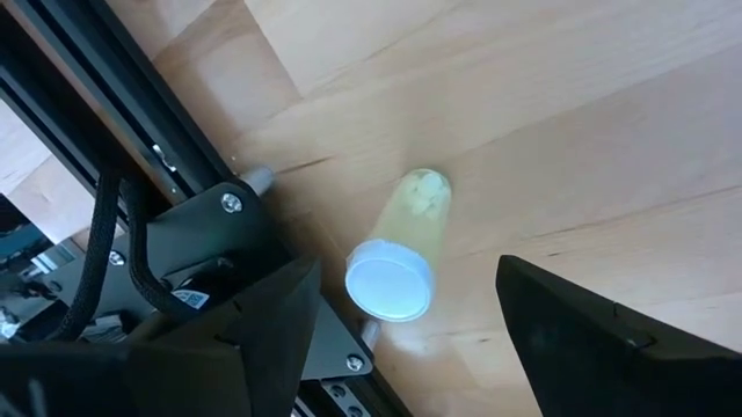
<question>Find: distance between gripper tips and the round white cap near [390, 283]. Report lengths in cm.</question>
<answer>That's about 0.7 cm.</answer>
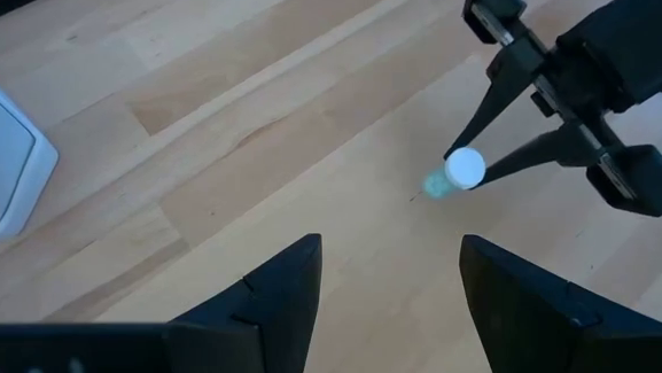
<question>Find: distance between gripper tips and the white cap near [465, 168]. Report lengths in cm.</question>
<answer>That's about 16.0 cm.</answer>
